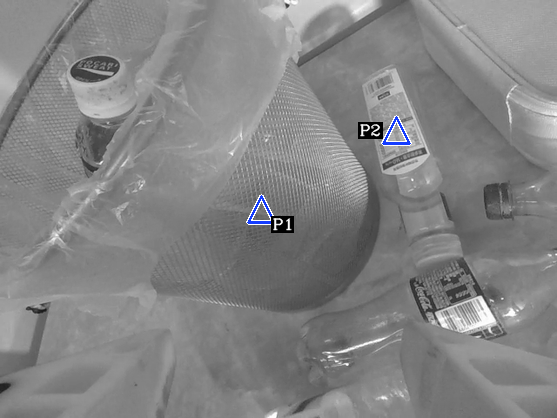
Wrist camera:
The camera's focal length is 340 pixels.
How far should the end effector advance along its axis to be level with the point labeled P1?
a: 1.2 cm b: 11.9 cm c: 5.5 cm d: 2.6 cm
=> b
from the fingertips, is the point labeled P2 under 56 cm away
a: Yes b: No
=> a
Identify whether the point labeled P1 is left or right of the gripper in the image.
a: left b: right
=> a
